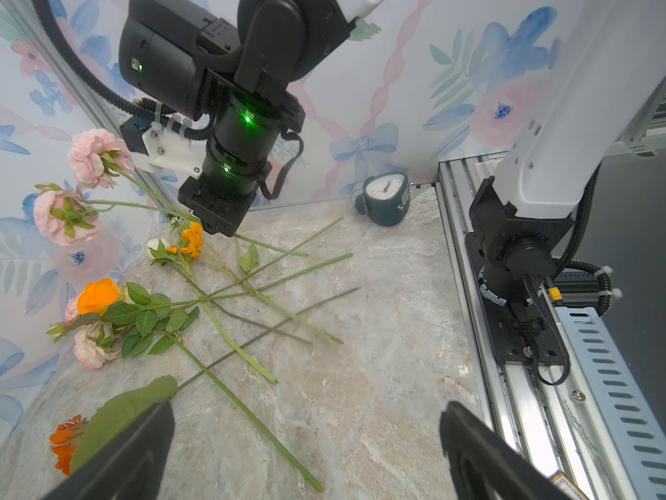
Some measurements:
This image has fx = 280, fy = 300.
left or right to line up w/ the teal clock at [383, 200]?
My answer: right.
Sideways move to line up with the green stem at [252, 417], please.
7.0 cm left, more or less.
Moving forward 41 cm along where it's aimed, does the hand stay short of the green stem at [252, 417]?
No.
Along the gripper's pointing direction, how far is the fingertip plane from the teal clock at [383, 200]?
41.4 cm.
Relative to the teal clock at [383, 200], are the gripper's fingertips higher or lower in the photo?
In the photo, the gripper's fingertips appear lower than the teal clock at [383, 200].
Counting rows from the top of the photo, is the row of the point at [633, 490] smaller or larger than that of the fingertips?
The row number is larger for the point at [633, 490].
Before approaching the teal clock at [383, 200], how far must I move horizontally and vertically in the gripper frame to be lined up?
Go 13.4 cm right and 5.4 cm down.
